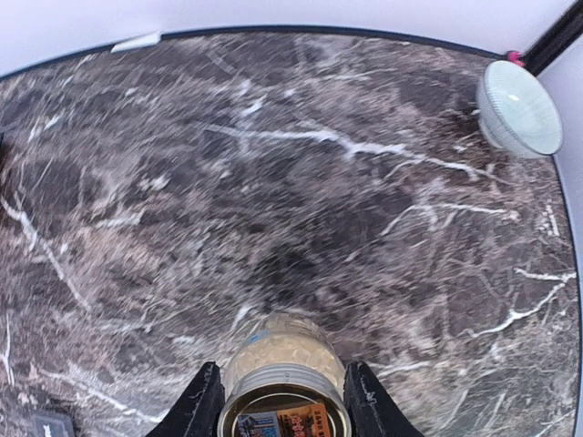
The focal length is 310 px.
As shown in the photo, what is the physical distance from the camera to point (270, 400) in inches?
3.09

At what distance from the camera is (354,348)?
22.9 cm

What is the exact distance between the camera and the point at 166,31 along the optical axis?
0.999 feet

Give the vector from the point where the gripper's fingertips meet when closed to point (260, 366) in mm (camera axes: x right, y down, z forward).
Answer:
(-8, -4, 1)

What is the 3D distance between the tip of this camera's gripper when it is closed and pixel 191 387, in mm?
32

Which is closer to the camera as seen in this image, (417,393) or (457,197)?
(417,393)

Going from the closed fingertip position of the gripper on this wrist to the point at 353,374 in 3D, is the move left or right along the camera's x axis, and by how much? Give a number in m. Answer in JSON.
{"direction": "right", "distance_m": 0.021}

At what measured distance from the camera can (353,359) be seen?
0.226 metres

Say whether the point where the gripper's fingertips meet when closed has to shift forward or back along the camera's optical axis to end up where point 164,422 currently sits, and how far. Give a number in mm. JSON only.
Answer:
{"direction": "back", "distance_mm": 34}

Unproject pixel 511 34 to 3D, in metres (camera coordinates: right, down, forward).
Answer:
(0.321, -0.260, 0.303)

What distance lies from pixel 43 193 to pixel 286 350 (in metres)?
0.280

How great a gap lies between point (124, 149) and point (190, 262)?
123 millimetres

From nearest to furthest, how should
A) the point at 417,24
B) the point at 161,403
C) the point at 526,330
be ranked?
1. the point at 161,403
2. the point at 526,330
3. the point at 417,24

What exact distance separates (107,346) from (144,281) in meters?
0.066

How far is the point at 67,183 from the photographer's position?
24.5 cm

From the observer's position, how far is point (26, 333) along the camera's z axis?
8.24 inches

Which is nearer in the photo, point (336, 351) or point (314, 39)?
point (336, 351)

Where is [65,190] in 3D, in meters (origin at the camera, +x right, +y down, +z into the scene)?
(-0.204, -0.027, 0.243)

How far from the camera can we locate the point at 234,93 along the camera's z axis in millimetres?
276

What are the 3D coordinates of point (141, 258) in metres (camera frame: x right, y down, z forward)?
(-0.115, 0.032, 0.235)

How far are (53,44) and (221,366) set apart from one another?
0.414 meters

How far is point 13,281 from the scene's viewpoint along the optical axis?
21.9 centimetres

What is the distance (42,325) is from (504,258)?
44.2cm

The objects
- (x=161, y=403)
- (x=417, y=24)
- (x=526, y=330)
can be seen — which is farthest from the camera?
(x=417, y=24)

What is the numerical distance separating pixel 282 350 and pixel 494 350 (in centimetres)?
24.9

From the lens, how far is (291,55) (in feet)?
0.956

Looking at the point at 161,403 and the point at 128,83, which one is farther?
the point at 128,83
